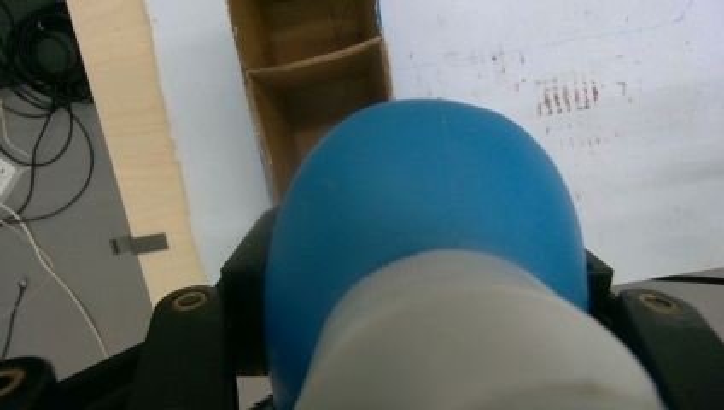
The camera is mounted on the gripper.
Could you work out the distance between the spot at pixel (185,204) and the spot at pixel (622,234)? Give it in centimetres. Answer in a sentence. The spot at pixel (622,234) lies at a distance from the spot at pixel (185,204) of about 53.9 centimetres.
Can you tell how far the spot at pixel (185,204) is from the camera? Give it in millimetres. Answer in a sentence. Measured from the camera, the spot at pixel (185,204) is 449 millimetres away.
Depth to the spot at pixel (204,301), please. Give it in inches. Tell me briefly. The spot at pixel (204,301) sits 3.2 inches from the camera.
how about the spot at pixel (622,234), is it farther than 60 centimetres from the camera nope
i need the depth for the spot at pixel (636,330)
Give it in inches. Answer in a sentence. The distance between the lens and the spot at pixel (636,330) is 2.8 inches.
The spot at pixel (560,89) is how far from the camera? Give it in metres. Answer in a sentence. The spot at pixel (560,89) lies at roughly 0.425 metres from the camera.
